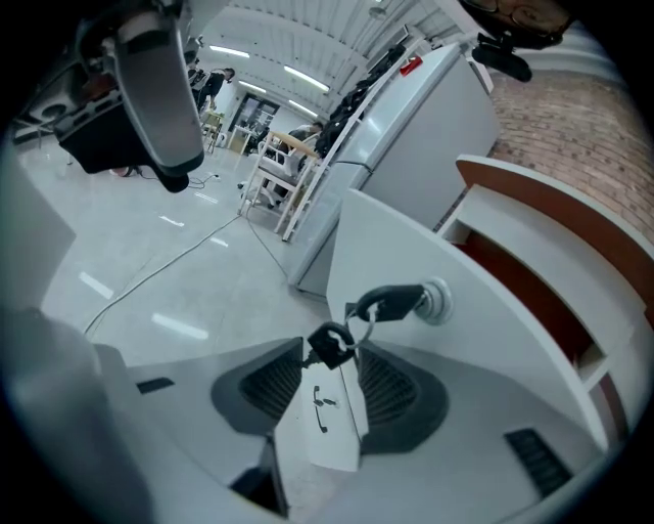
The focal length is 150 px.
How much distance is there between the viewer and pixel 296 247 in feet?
2.912

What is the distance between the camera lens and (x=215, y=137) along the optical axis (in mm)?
2207

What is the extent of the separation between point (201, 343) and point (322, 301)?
638mm

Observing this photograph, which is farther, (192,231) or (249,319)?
(192,231)

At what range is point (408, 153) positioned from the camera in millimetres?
492

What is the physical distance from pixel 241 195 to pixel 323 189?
3.575 ft

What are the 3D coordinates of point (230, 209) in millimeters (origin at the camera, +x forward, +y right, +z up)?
(1131, -818, 442)

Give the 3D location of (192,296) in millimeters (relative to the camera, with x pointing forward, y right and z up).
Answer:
(482, -531, -135)

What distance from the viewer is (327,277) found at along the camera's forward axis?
31.84 inches

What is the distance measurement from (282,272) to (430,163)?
94.8cm

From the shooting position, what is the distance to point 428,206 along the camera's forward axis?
65.7cm

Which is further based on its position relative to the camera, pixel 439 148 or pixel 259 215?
pixel 259 215

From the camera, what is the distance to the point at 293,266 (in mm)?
794

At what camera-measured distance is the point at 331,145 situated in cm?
89.2

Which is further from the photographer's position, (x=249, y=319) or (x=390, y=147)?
(x=249, y=319)

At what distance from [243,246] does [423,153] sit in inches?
41.66

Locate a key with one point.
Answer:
(393, 301)

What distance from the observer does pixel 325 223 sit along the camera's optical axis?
623mm
